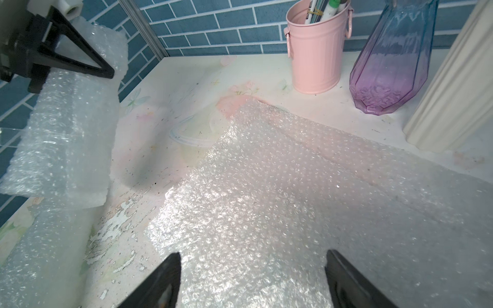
> Give the lateral move that would center the gripper on the flat sheet at x=293, y=186. [cm]
6.4cm right.
> distance camera the flat sheet at x=293, y=186
[cm]
25.3cm.
